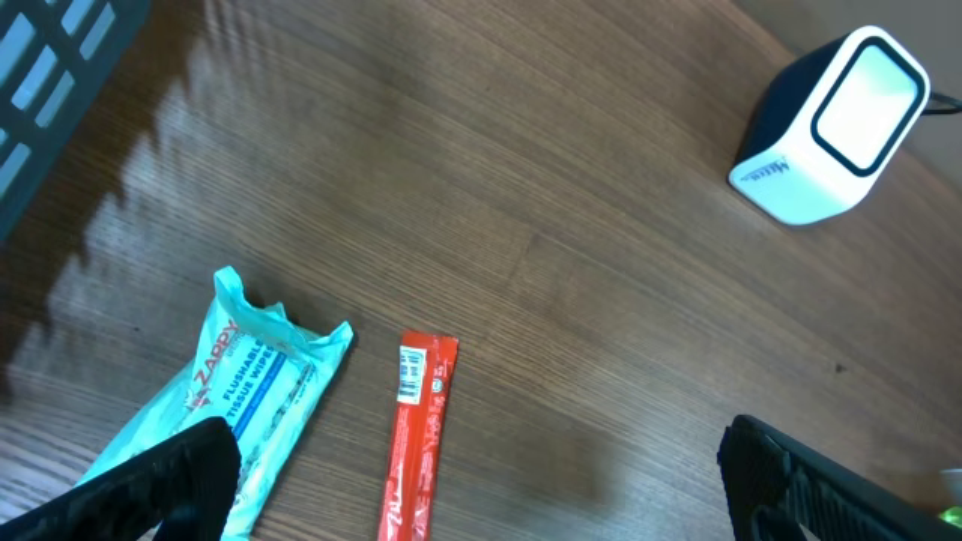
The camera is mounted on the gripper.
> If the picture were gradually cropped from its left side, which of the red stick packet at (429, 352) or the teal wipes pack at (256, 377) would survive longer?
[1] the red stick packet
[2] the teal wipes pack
1
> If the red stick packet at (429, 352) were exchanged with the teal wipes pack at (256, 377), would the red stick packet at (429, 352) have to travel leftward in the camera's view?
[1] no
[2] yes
2
